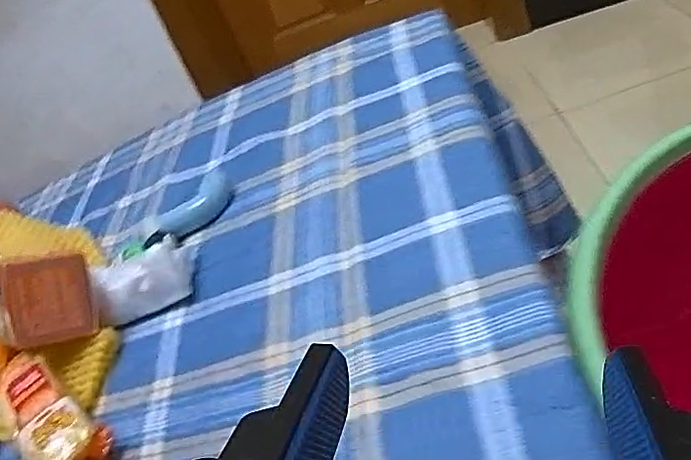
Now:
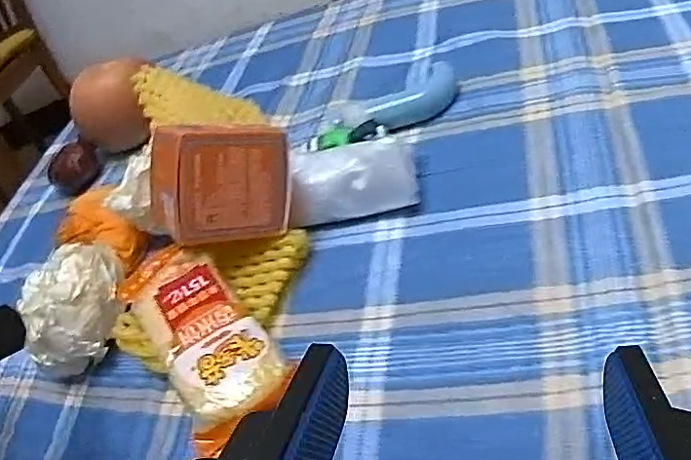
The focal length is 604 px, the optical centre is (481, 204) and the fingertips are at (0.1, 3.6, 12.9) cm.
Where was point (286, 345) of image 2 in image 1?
[103, 416]
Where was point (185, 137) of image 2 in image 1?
[9, 267]
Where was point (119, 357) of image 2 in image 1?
out of view
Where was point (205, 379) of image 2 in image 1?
[37, 445]
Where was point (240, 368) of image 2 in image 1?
[60, 434]
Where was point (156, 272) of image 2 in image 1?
[8, 374]
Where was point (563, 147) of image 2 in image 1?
[301, 228]
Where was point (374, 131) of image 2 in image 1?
[161, 239]
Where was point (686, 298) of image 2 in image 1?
[374, 339]
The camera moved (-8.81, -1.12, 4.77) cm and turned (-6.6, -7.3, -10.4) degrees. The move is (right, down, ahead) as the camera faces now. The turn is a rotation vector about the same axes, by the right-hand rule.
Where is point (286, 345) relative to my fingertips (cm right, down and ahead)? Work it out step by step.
Same point in image 1: (103, 416)
Lens distortion: too large to triangulate
Depth by eye ≈ 21.9 cm
Right of the camera ≈ -7.5 cm
Down from the camera ≈ 5.4 cm
Offset = (right, down, depth) - fingertips = (-7.5, 5.4, 21.9) - (0.1, 3.6, 12.9) = (-7.6, 1.8, 9.0) cm
Would the fingertips close on that exact spot? no
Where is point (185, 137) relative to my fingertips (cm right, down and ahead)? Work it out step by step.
Same point in image 1: (9, 267)
Lens distortion: too large to triangulate
Depth by eye ≈ 20.3 cm
Right of the camera ≈ -10.9 cm
Down from the camera ≈ -2.5 cm
Offset = (right, down, depth) - fingertips = (-10.9, -2.5, 20.3) - (0.1, 3.6, 12.9) = (-11.0, -6.1, 7.4) cm
Would the fingertips close on that exact spot? no
